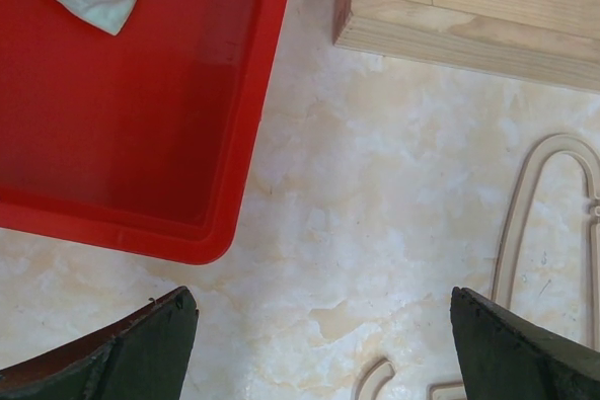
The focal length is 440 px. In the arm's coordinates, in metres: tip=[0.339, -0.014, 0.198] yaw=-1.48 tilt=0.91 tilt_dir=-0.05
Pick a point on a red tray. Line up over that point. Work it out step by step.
Red tray: at (72, 131)
Spot straight below the gripper: (281, 275)
Offset right in the image ≈ -0.144 m
Offset up in the image ≈ 0.099 m
Image right, in the arm's axes = (cos(yaw), sin(yaw)) = (cos(-1.48), sin(-1.48)) = (0.091, -0.996)
Image up, in the arm's axes = (-sin(yaw), cos(yaw)) = (0.996, 0.091)
Move = offset right × image right + offset up × image up = -0.144 × (0.091, -0.996) + 0.099 × (0.996, 0.091) = (0.086, 0.152) m
New position = tip + move = (0.339, -0.014) + (0.086, 0.152) = (0.425, 0.138) m
Distance to move = √(0.086² + 0.152²) = 0.175 m
Lined up before moving (within 0.02 m)? 0.175 ≥ 0.02, so no
